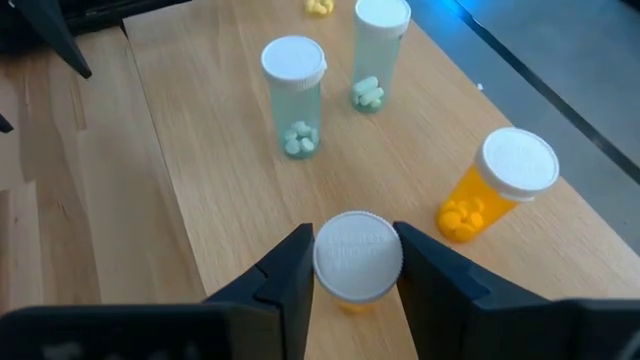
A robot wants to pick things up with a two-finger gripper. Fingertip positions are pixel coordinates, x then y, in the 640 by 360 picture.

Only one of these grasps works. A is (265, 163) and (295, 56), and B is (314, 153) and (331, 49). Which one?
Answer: A

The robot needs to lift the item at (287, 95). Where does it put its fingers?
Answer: [[247, 108], [344, 104]]

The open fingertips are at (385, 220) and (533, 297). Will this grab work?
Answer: No

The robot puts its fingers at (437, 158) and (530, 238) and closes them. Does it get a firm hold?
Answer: Yes

